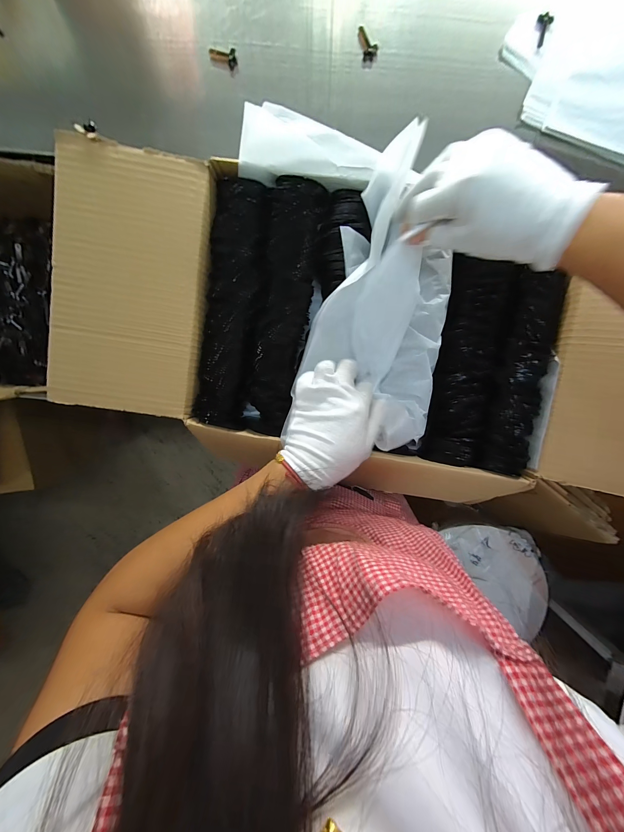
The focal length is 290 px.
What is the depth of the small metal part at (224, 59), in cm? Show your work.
Opposite edges: (210, 60), (237, 60)
Physical size ≈ 3.0 cm
Apparent size = 237 - 210 = 27 px
Distance = focal length · physical size / apparent size = 290 · 3.0 / 27 = 32.2 cm
